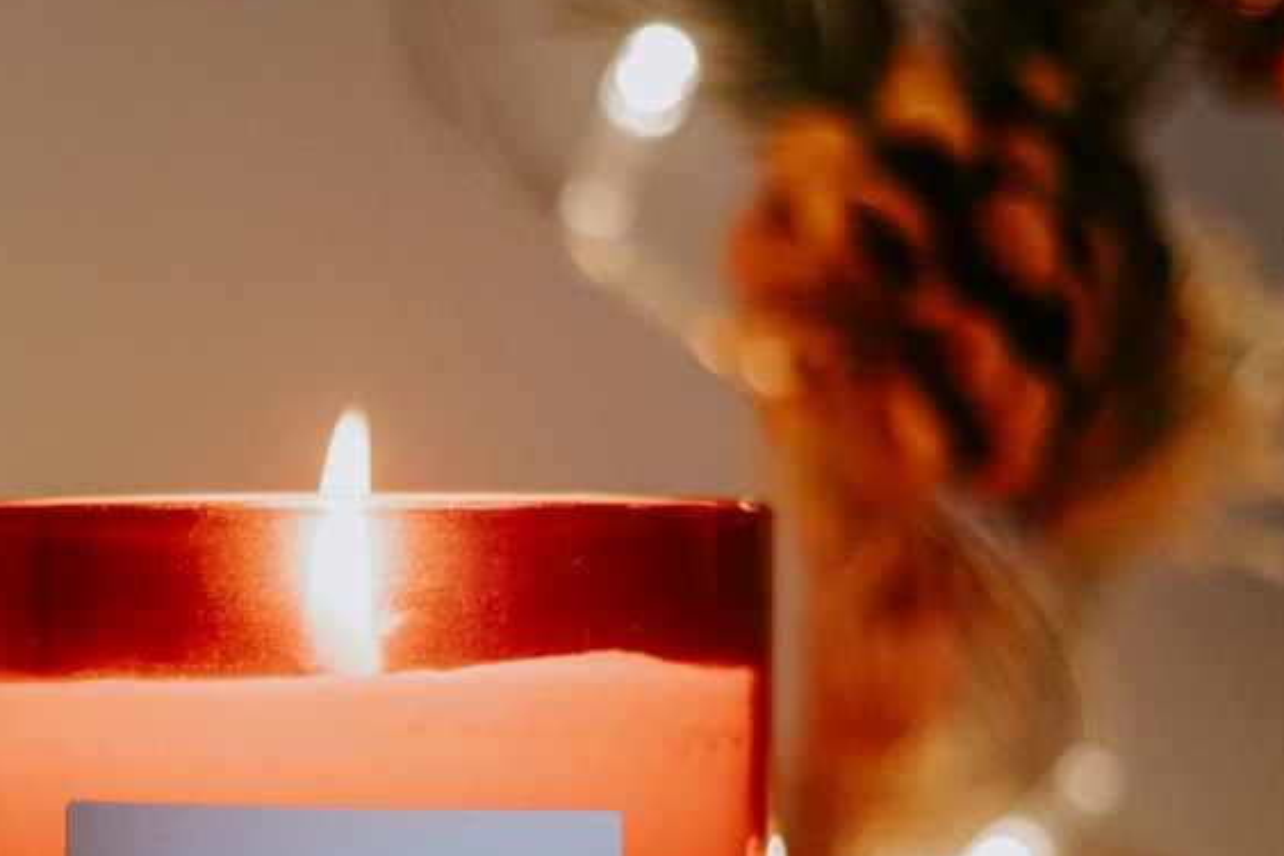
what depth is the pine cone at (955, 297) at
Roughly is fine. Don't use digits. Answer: Fifty-five centimetres.
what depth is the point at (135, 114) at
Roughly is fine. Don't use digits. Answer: Sixty-seven centimetres.
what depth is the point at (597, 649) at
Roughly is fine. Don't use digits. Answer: Forty-six centimetres.
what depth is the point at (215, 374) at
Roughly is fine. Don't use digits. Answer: Sixty-seven centimetres.
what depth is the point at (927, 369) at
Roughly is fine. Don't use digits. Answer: Fifty-five centimetres.
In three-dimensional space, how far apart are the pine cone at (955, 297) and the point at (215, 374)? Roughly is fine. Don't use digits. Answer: Fifteen centimetres.
